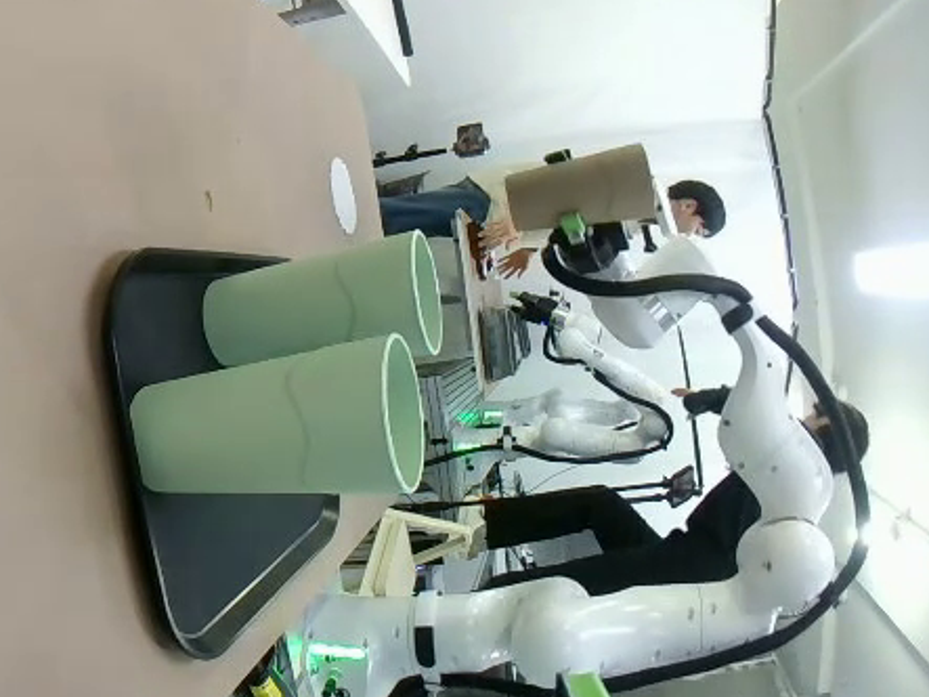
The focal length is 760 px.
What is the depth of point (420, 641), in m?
0.940
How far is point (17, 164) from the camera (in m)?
0.339
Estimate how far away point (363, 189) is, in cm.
110.3
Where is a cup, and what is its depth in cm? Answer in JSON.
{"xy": [319, 423], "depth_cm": 36.8}
